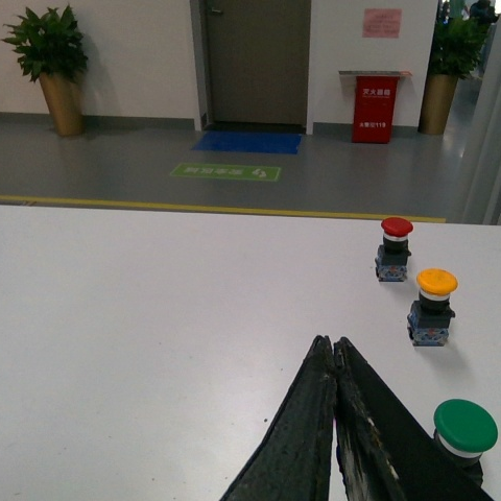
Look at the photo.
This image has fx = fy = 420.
**Would a person facing the camera need to reach to their left to get the green button near <467, 427>?**
Yes

**Which would a tape measure from the camera show a smaller reading for, the green button near <467, 427> or the yellow button near <438, 282>?**
The green button

**Would the green button near <467, 427> mostly fit inside a crop of the image's right half?**
Yes

**Taking max over x of the image's centre point and the yellow button near <438, 282>, which would be picked, the object or the centre?**
The object

**Relative to the red-capped button near <397, 227>, does the green button near <467, 427> belong to the background or the foreground of the shot?**
The foreground

